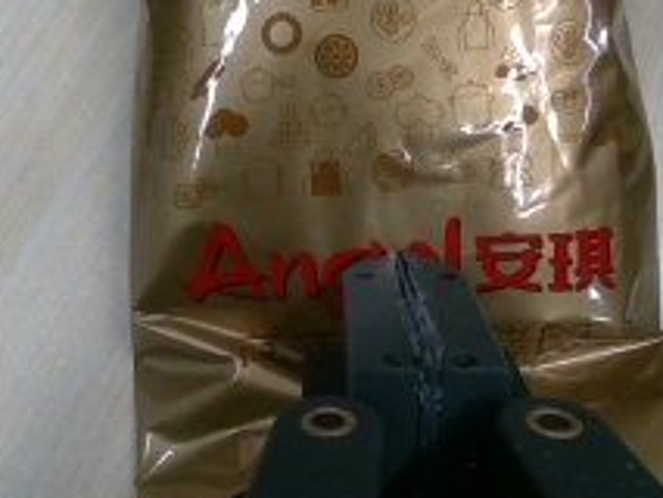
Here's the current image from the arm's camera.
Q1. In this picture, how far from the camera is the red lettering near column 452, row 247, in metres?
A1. about 0.092 m

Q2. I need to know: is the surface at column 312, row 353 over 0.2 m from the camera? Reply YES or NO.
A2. NO

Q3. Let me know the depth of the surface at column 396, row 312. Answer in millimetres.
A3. about 81 mm

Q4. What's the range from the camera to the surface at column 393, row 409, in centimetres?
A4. about 7.3 cm

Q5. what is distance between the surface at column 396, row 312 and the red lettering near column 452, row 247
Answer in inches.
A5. about 0.6 in

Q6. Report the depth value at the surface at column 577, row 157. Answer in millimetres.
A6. about 93 mm

